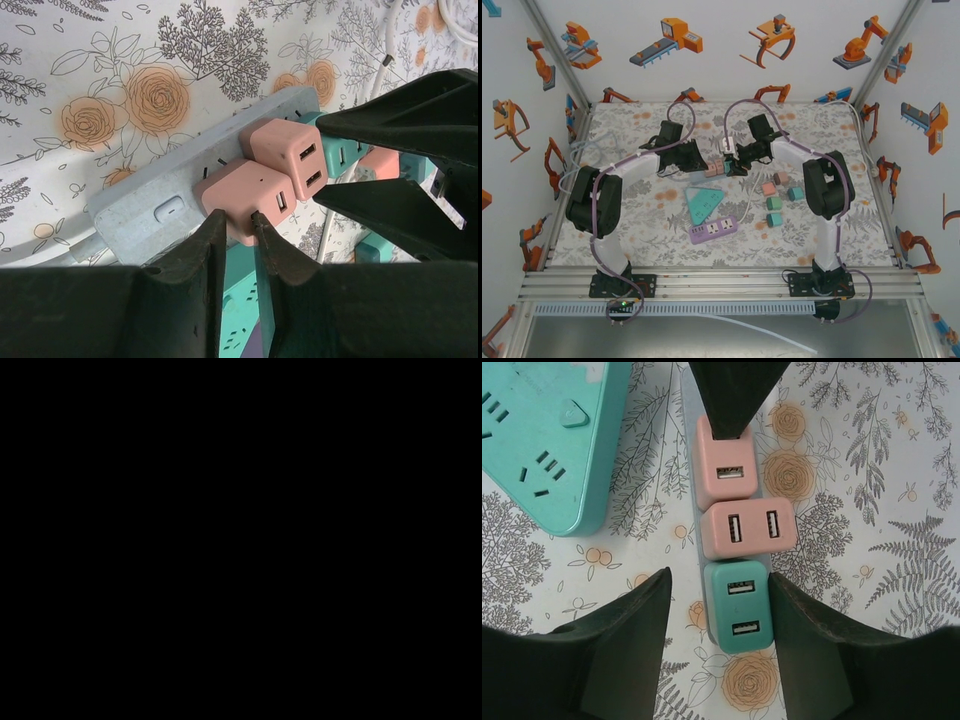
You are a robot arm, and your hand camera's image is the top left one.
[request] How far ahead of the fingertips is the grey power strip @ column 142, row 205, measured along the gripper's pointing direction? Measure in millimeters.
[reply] Approximately 10 mm.
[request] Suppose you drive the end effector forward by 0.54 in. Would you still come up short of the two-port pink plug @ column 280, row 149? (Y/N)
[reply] Y
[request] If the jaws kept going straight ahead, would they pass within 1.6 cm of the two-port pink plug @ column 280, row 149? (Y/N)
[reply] N
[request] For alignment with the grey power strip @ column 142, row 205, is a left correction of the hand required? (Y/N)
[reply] Y
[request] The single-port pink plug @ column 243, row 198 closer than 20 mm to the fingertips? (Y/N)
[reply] Y
